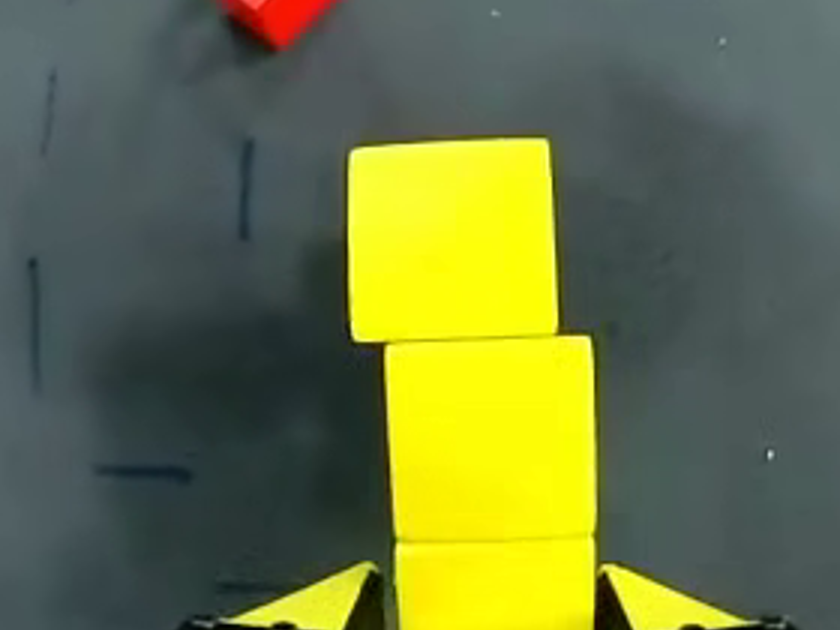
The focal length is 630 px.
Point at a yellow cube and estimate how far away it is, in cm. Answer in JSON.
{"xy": [451, 217], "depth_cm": 9.2}
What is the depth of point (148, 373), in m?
0.178
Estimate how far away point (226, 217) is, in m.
0.180
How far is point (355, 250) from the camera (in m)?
0.092
